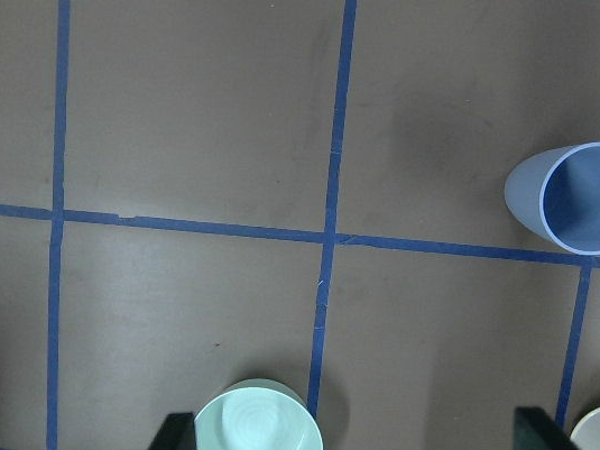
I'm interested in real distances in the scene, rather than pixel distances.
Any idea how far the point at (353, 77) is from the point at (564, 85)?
184 mm.
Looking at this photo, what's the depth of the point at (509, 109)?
448 mm.
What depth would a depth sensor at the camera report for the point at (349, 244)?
469 mm.
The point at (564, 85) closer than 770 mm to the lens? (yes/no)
Yes.
